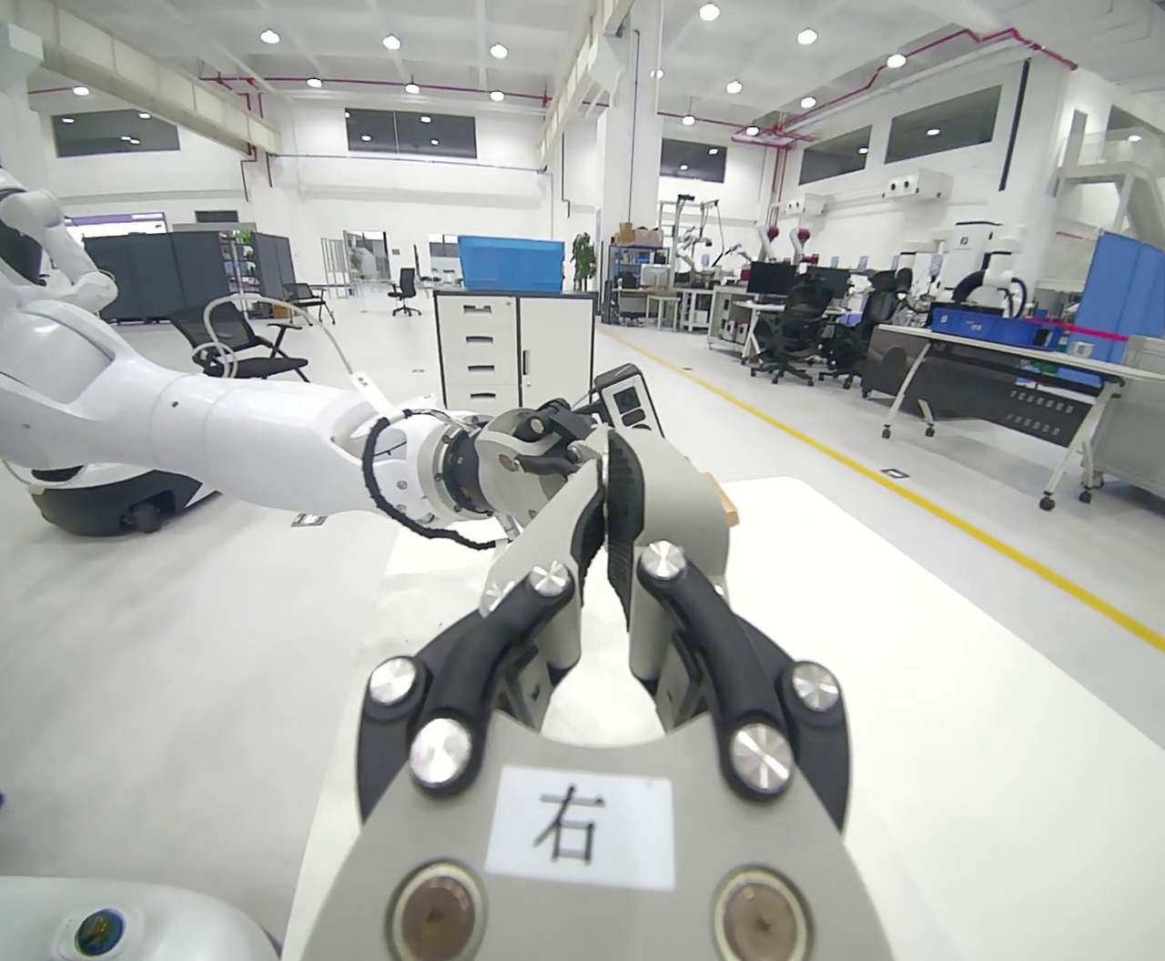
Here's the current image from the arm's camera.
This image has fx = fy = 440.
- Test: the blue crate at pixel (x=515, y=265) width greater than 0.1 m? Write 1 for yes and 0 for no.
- 1
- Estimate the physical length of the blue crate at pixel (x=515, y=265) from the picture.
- 0.47 m, roughly.
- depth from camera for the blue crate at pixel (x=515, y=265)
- Maybe 1.99 m.
